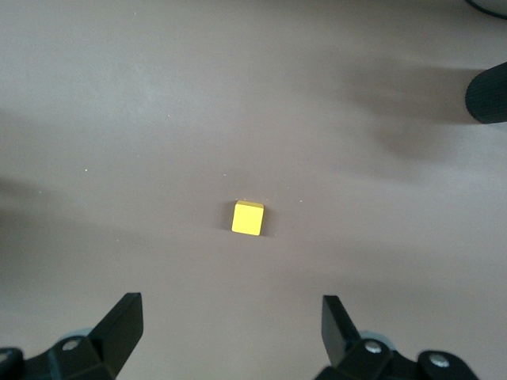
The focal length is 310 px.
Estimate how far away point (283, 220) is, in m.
0.58
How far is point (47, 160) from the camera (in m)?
0.58
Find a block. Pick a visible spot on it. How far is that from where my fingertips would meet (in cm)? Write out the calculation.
Where the fingertips would meet: at (235, 302), depth ~ 16.4 cm
Block: at (247, 218), depth ~ 53.4 cm
Ahead = object depth - fingertip depth = 53.4 - 16.4 = 37.0 cm
Right of the fingertips ~ -0.3 cm
Down from the fingertips ~ -1.3 cm
Straight-line distance = sqrt(ahead**2 + right**2 + down**2) = sqrt(37.0**2 + (-0.3)**2 + (-1.3)**2) = 37.0 cm
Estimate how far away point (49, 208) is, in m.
0.59
